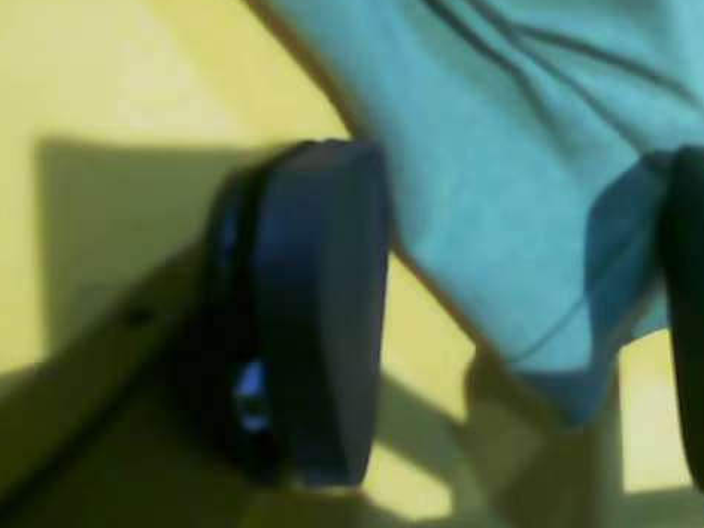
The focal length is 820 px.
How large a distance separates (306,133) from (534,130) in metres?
0.03

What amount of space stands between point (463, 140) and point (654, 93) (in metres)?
0.03

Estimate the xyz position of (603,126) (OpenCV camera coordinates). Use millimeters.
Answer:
(35, -19, 109)

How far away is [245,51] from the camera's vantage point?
11.4 centimetres

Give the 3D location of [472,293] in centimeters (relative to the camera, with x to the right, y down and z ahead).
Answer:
(1.7, 0.4, 11.4)

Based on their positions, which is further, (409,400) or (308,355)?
(409,400)

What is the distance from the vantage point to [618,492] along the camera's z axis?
15.5 centimetres

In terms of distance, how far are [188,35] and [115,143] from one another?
0.68 inches

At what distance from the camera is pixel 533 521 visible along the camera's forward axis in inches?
6.00

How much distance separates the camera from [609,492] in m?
0.15

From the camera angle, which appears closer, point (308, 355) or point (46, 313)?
point (308, 355)

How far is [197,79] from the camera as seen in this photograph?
0.11 m

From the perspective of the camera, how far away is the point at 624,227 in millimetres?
114

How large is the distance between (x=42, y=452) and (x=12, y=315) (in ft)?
0.18

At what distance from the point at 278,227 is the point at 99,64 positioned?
45 millimetres

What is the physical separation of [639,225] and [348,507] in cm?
6.8

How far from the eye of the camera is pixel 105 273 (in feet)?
0.40

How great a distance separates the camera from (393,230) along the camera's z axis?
0.11m

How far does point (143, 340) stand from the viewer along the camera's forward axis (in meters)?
0.08

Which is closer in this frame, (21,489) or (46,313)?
(21,489)

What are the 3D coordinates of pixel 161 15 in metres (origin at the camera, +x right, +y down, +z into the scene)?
(-0.024, -0.032, 0.111)
